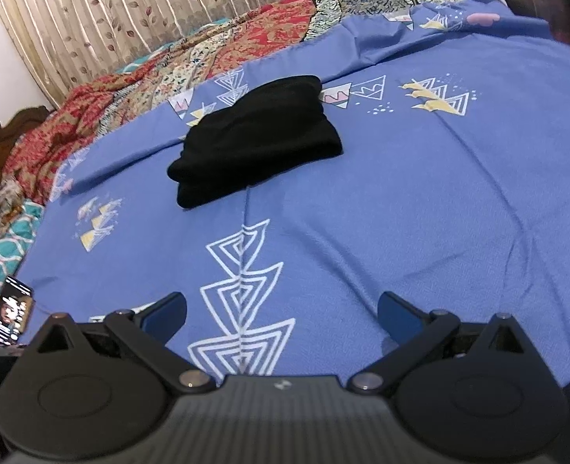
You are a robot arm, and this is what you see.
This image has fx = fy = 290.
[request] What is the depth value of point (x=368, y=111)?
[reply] Roughly 371 millimeters from the viewpoint.
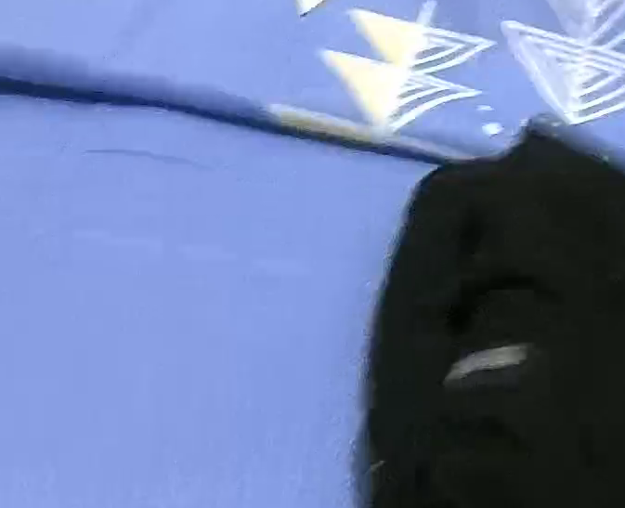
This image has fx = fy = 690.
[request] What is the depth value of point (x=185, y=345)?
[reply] Roughly 207 millimeters from the viewpoint.
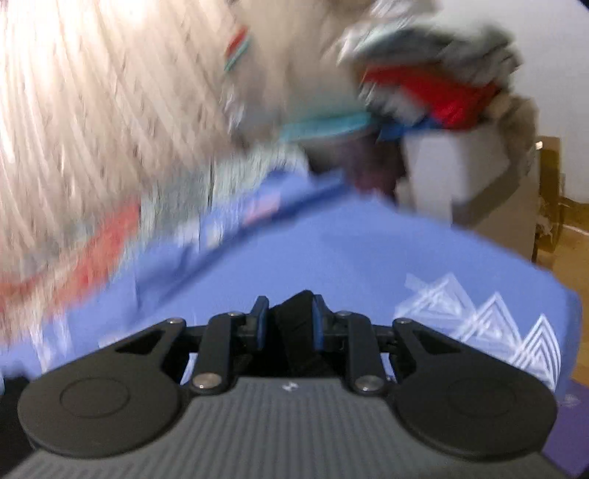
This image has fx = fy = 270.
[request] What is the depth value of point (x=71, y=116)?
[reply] Roughly 1012 millimeters from the viewpoint.
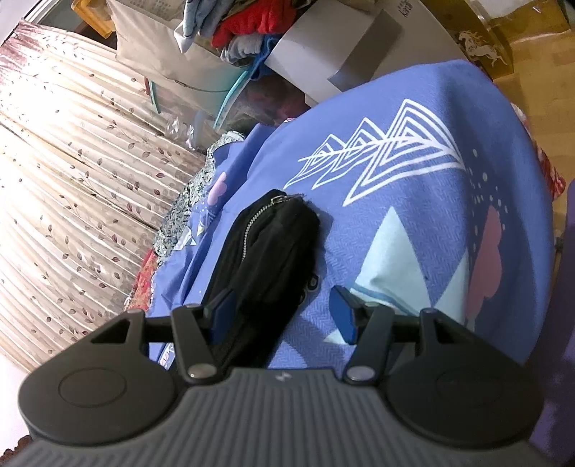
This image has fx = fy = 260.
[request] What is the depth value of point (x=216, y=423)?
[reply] Roughly 41 millimeters from the viewpoint.
